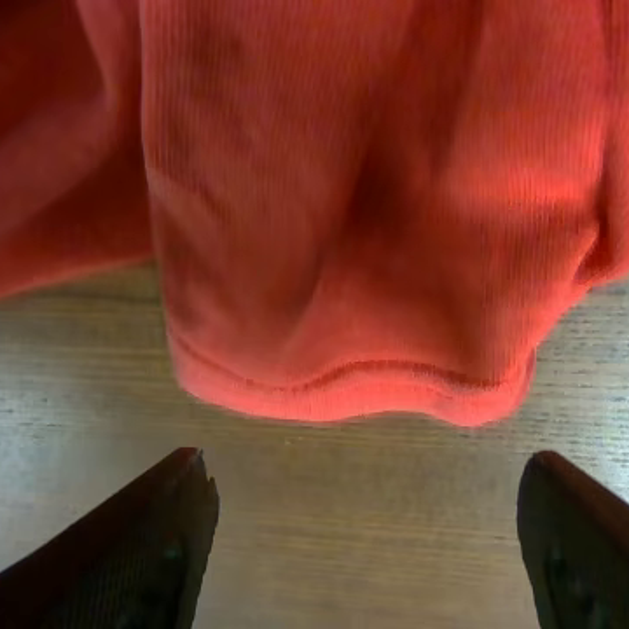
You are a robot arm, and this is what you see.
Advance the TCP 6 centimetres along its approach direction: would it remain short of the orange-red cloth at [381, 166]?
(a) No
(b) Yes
(a)

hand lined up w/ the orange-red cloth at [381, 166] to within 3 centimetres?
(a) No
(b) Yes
(a)

